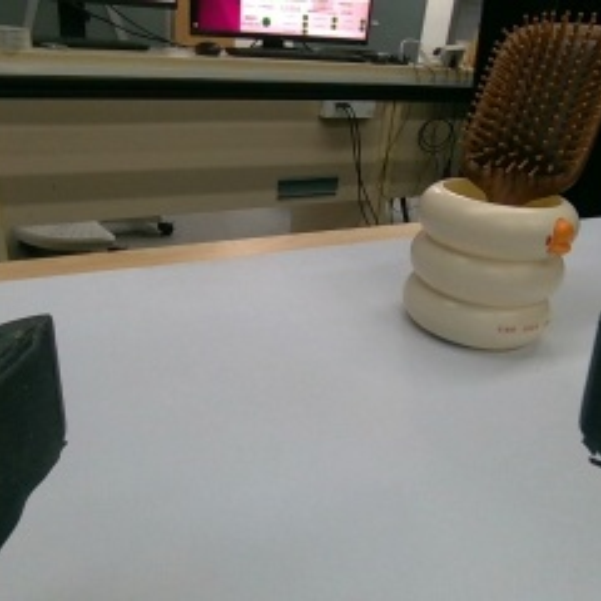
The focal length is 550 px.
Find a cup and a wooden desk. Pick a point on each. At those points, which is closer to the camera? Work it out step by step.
Cup: at (487, 266), depth ≈ 34.4 cm
Wooden desk: at (171, 151), depth ≈ 147.7 cm
Depths: 34.4 < 147.7
Closer to the camera: cup
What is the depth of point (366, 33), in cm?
180.9
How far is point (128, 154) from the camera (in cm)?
143.5
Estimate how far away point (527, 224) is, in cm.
32.8
